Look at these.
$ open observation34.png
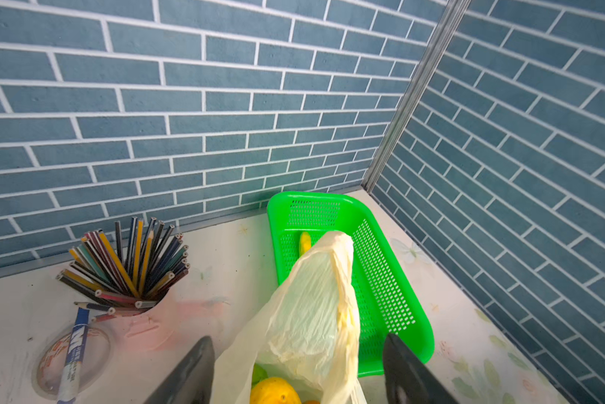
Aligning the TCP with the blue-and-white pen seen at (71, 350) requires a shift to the left.
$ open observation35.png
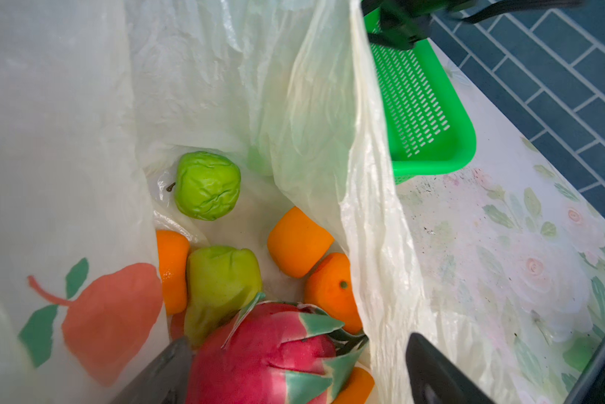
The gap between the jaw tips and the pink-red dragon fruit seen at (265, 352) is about 97 mm.
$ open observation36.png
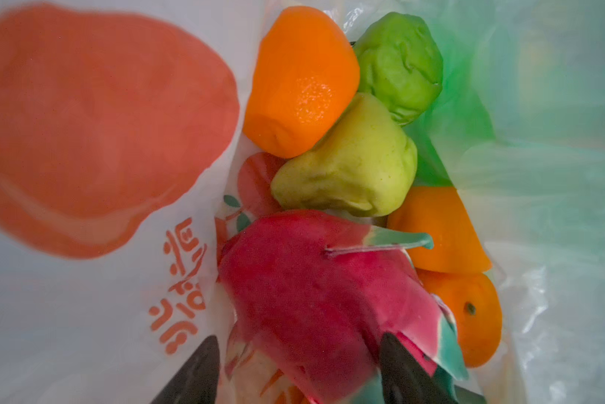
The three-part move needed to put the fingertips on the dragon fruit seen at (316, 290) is 9 mm to the right, 15 mm up and 11 mm forward.
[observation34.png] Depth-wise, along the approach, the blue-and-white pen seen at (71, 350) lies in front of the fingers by 165 mm.
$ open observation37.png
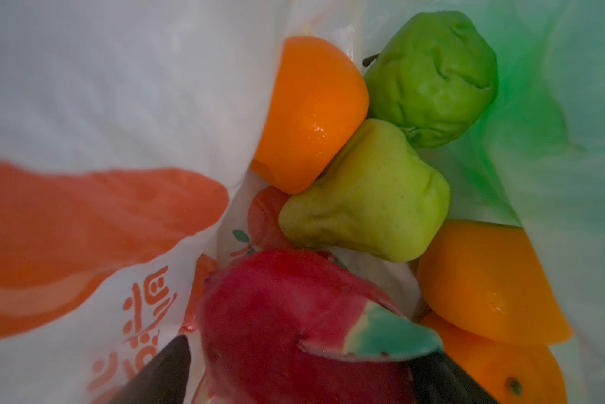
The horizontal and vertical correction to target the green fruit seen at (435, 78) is 65 mm to the right and 84 mm up.
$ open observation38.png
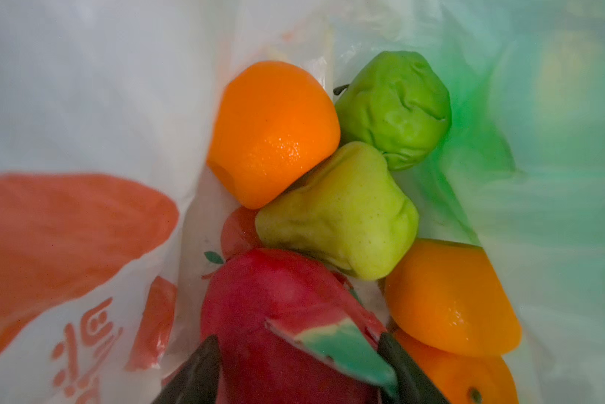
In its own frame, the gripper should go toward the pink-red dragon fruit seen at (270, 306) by 8 mm to the left and 17 mm up.
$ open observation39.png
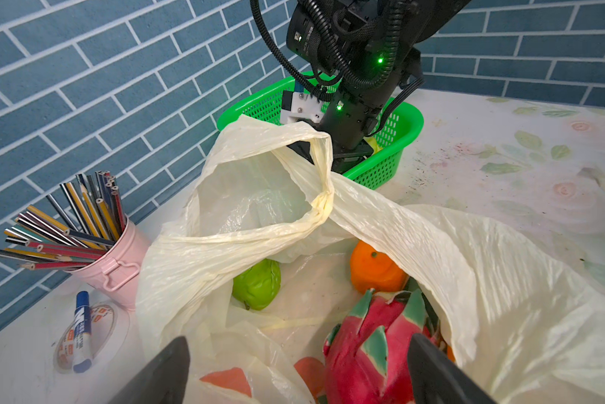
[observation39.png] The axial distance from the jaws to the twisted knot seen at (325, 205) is 95 mm.
